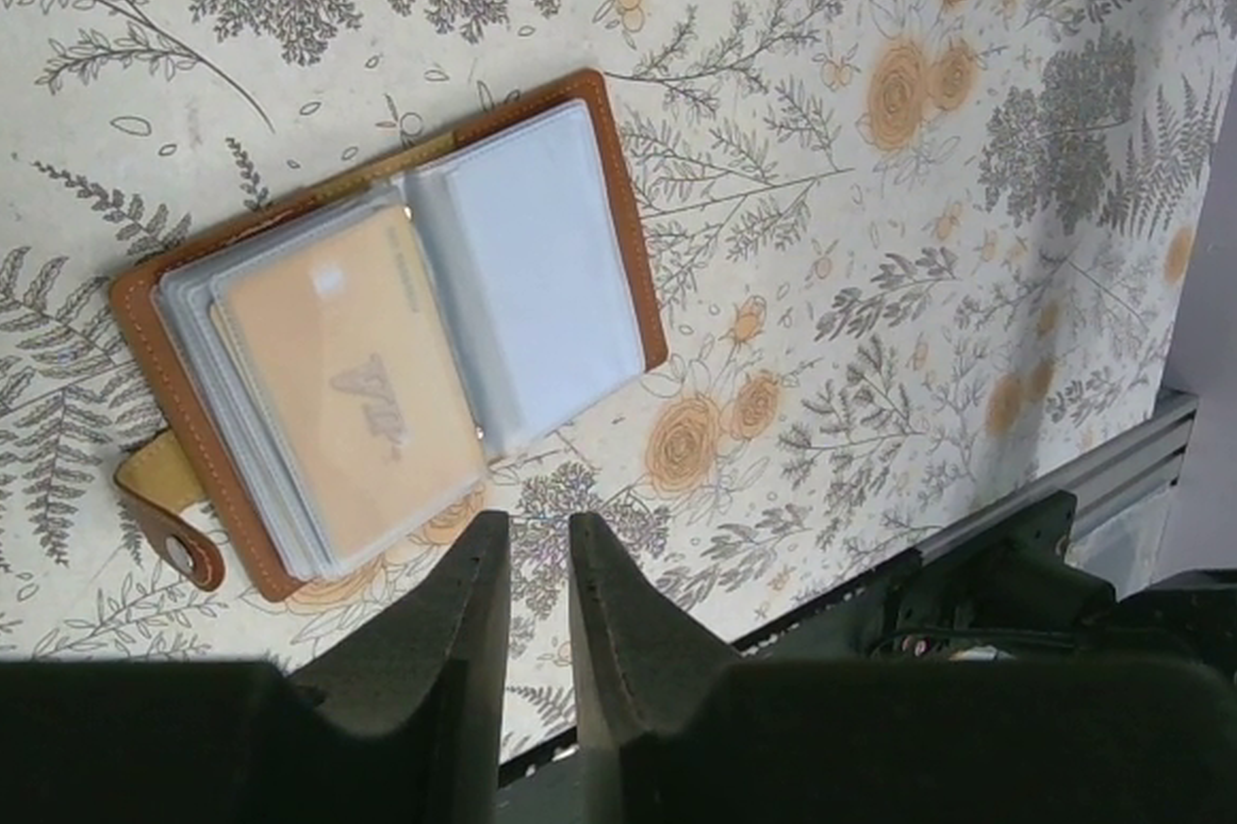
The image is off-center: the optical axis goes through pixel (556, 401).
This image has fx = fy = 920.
What is the position of the gold card in m, measured from the camera along the axes x right, y up, z backward? (-0.058, 0.020, -0.235)
